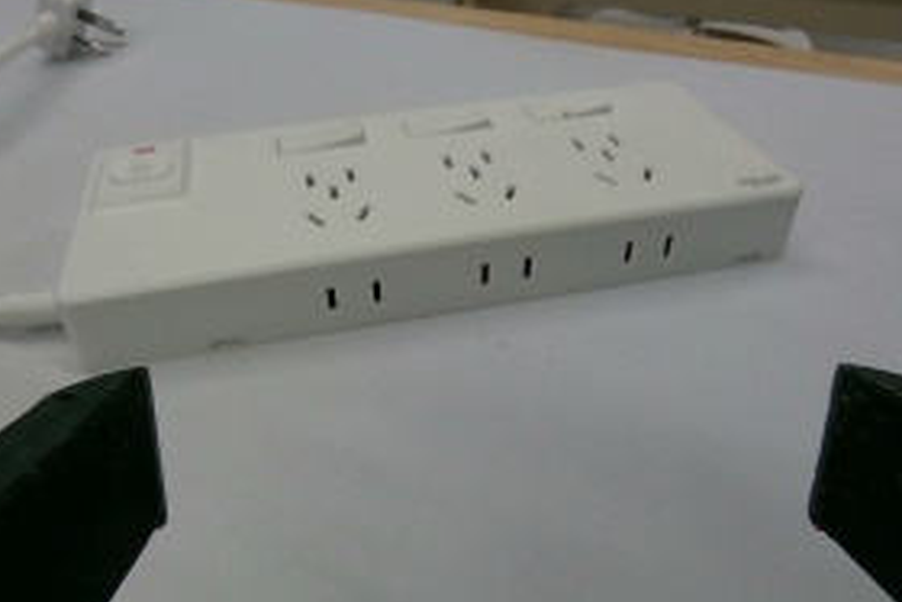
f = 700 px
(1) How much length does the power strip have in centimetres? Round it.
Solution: 21
